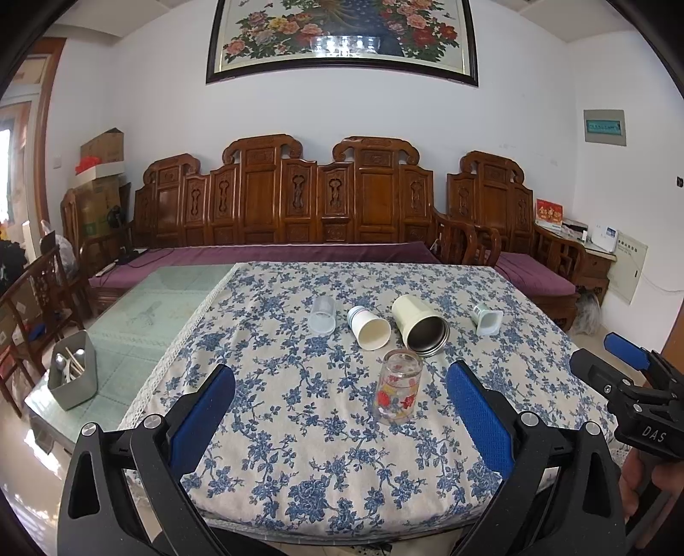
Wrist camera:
Looking at this photo, what's the depth of the spot at (552, 271)? No need to be exact.
=> About 123 centimetres.
Which would the camera see as farther away: the carved wooden sofa located at (299, 205) or the spot at (371, 434)?
=> The carved wooden sofa located at (299, 205).
Kindly provide the distance between the white paper cup located at (369, 329) and the floral tablecloth located at (308, 449). No need to be exact.
=> About 25 centimetres.
Which of these is closer to the viewer: the floral tablecloth located at (308, 449) or the frosted plastic cup located at (322, 314)?
=> The floral tablecloth.
What's the depth to the white paper cup located at (369, 329)? No need to be exact.
=> About 50 centimetres.
Which is farther from the spot the photo was taken from, the spot at (428, 468) or the small white square cup located at (487, 320)?
=> The small white square cup located at (487, 320).
